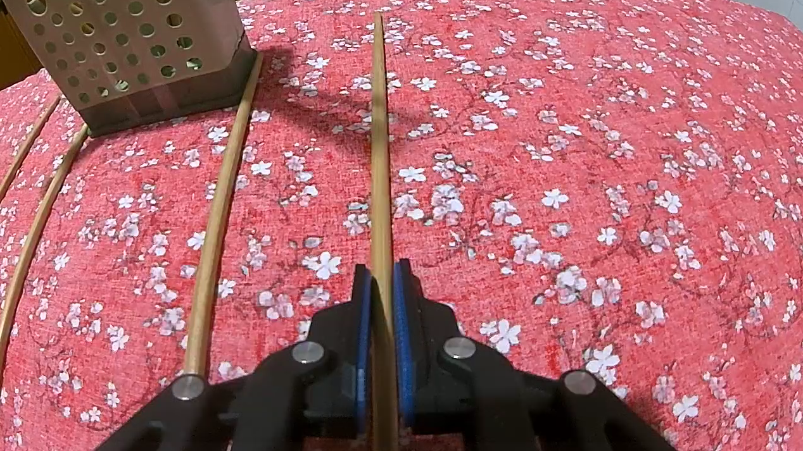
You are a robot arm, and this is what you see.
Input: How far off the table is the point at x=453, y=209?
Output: Approximately 0 mm.
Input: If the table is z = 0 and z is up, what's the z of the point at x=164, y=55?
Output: Approximately 40 mm.
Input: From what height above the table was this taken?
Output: Approximately 121 mm.
